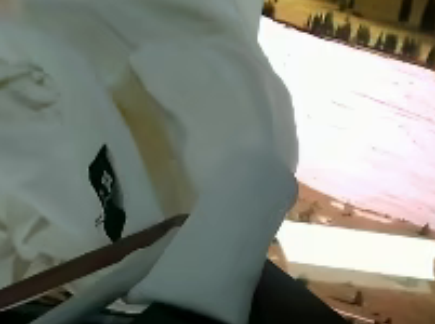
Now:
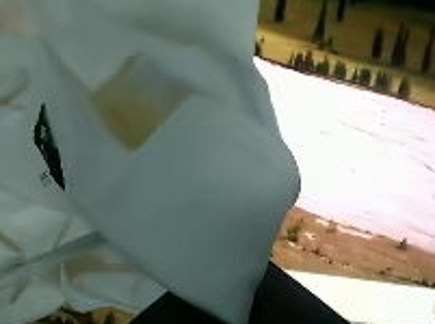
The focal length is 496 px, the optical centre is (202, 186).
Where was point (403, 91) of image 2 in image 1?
[432, 60]
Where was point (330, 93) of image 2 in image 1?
[350, 62]
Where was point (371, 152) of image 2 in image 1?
[393, 128]
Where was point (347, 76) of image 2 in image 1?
[370, 42]
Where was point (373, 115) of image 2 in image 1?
[397, 87]
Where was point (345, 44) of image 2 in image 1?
[369, 5]
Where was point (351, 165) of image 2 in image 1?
[371, 142]
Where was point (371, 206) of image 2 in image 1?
[391, 187]
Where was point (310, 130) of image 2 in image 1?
[327, 103]
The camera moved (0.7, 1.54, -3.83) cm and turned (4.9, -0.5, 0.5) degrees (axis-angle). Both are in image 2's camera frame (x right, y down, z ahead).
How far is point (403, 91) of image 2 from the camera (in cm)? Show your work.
Match in image 1: (432, 60)
Lens distortion: small
With the camera's turn undone = (432, 60) rotated by (-4.9, 0.5, -0.5) degrees = (432, 102)
Disparity in x = 432 - 403 = 29 px
Pixels from centre = 432 - 202 = 230 px
Depth = (focal length * move right - pixels from centre * move ahead) / disparity = (496 * 0.7 - 230 * (-3.83)) / 29 = (347.2 - (-880.9)) / 29 = 1228.1 / 29 = 42.3 cm
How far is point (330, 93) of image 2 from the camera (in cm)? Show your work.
Match in image 1: (350, 62)
Lens distortion: small
With the camera's turn undone = (350, 62) rotated by (-4.9, 0.5, -0.5) degrees = (351, 105)
Disparity in x = 351 - 330 = 21 px
Pixels from centre = 351 - 202 = 149 px
Depth = (focal length * move right - pixels from centre * move ahead) / disparity = (496 * 0.7 - 149 * (-3.83)) / 21 = (347.2 - (-570.67)) / 21 = 917.87 / 21 = 43.7 cm
